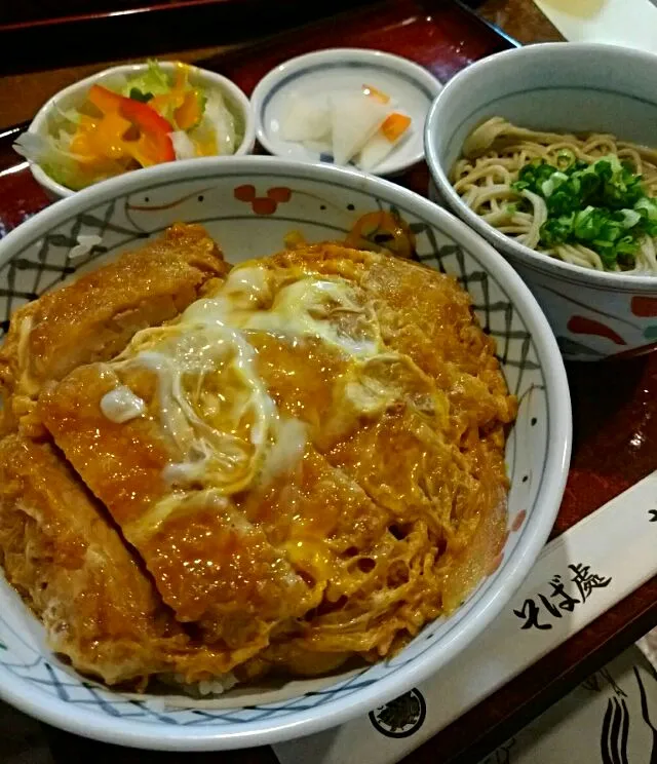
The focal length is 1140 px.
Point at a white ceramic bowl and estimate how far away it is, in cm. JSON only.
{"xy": [118, 75], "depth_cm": 50.5}
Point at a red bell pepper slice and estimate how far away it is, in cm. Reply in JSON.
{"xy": [138, 119], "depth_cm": 48.4}
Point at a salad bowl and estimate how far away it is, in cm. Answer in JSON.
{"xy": [133, 84], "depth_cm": 50.4}
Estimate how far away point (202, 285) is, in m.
0.39
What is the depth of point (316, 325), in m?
0.37
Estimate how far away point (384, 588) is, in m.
0.34
